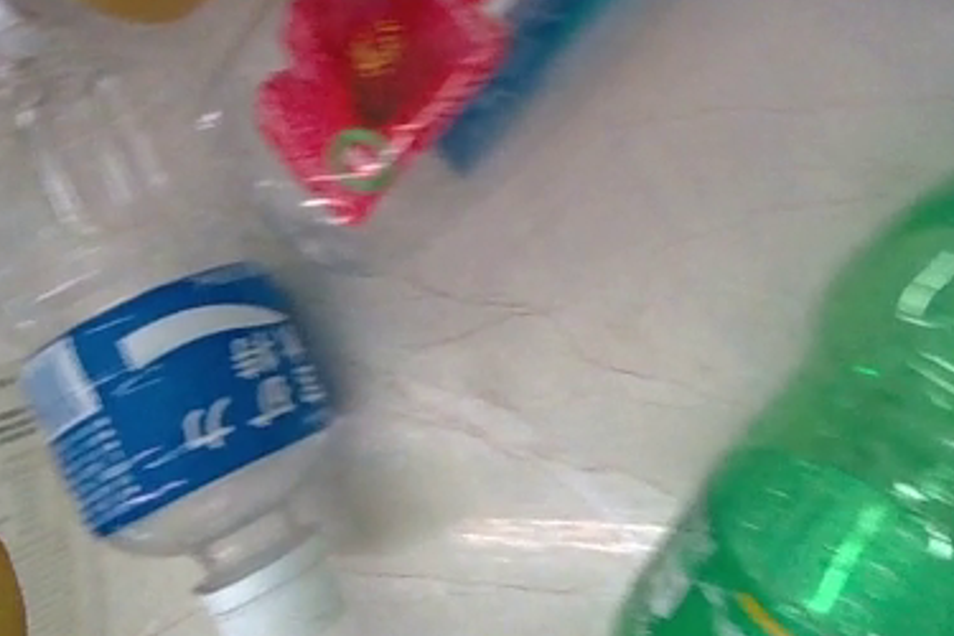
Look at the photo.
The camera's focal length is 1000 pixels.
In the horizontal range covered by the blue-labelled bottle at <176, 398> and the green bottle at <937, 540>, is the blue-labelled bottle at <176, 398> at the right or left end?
left
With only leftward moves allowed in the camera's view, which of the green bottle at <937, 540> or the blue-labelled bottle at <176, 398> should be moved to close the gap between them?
the green bottle
